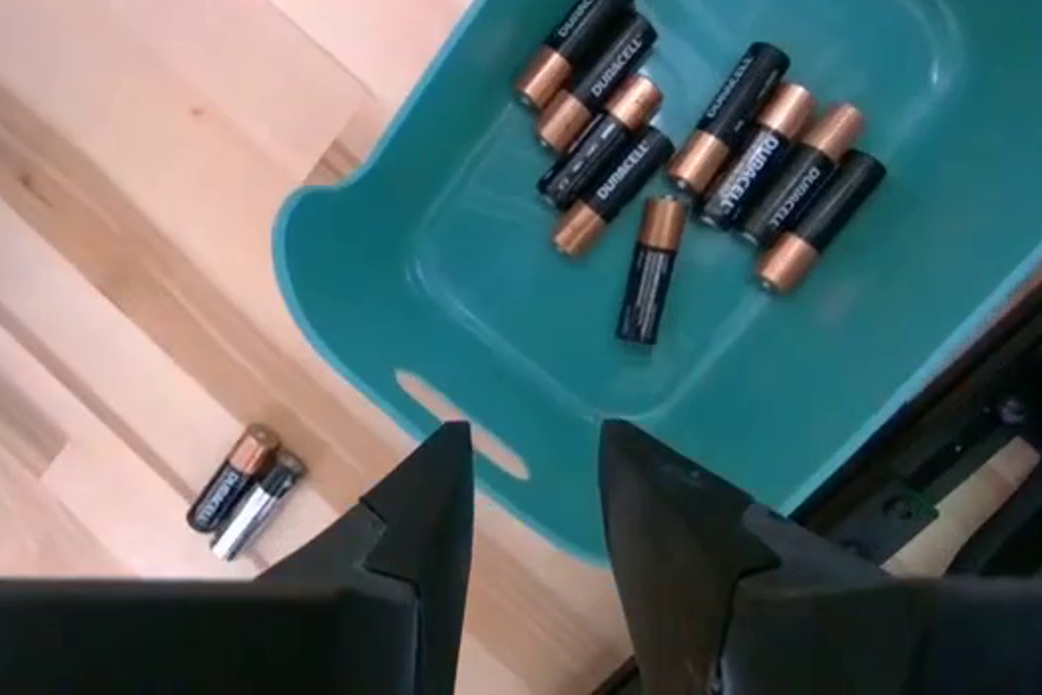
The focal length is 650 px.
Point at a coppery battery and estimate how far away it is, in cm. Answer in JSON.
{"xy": [616, 124], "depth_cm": 21.1}
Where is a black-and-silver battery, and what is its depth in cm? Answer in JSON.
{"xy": [246, 524], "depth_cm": 25.4}
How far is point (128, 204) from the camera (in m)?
0.26
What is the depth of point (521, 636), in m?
0.25
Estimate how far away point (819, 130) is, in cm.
20.2
